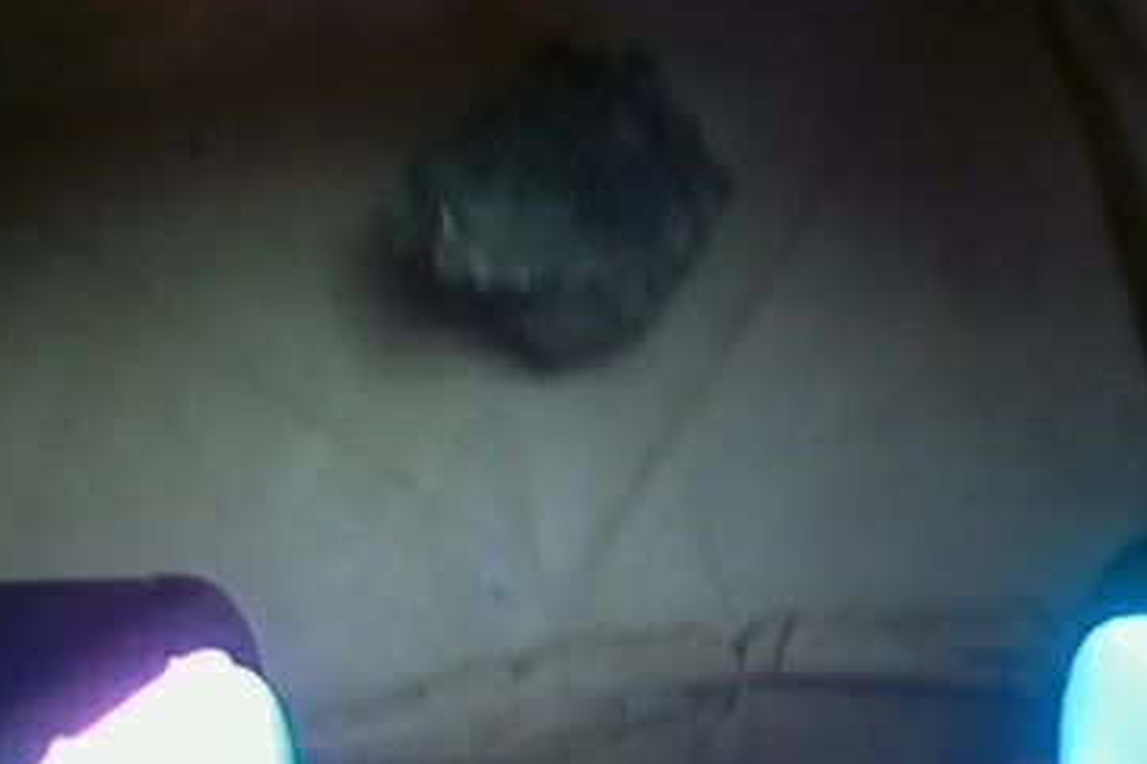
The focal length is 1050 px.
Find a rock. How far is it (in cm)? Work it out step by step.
Position in the image: (562, 217)
Opposite edges: (484, 110), (654, 315)
Span in pixels = √((654 − 484)² + (315 − 110)²) = 266 px
Real span ≈ 3.0 cm
Distance from the camera = focal length × real span / span in pixels = 1050 × 3.0 / 266 = 11.8 cm
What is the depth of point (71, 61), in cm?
13.6
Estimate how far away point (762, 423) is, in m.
0.135
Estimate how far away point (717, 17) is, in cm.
14.7
